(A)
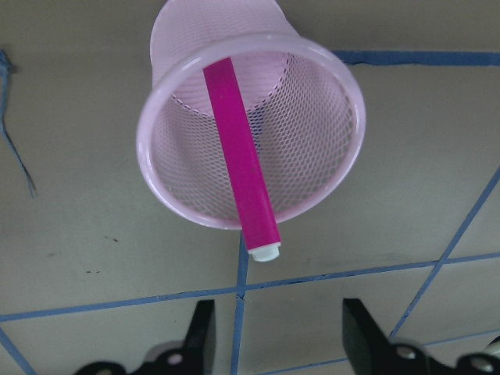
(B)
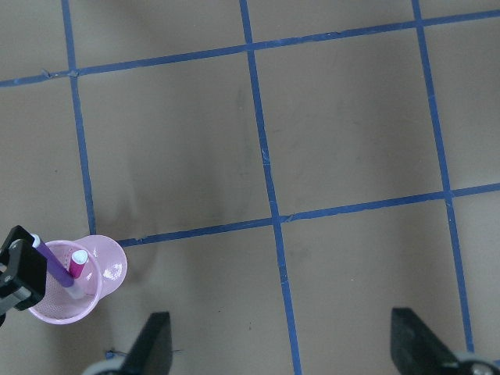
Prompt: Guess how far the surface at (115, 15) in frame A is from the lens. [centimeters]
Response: 19.1

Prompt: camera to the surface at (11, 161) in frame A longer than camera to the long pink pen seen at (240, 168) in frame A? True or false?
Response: true

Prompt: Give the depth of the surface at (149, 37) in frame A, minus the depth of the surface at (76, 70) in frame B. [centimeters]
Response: -29.4

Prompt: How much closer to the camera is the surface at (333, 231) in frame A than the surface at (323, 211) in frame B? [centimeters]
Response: 14.6

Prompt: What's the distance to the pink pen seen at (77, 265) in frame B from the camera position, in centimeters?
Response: 39.9

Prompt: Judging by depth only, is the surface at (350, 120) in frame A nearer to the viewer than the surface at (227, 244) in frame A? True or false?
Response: true

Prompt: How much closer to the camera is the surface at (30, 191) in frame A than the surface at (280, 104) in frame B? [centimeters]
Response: 24.6

